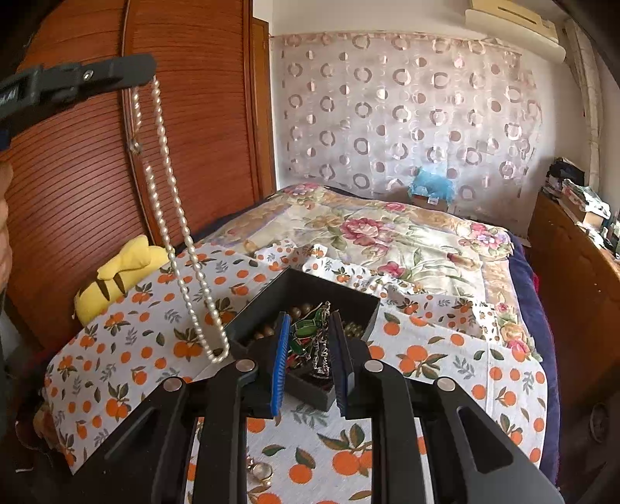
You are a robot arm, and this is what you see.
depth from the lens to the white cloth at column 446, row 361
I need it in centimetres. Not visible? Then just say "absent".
~24 cm
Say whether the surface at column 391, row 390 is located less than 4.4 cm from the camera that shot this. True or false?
False
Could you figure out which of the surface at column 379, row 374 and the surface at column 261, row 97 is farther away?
The surface at column 261, row 97
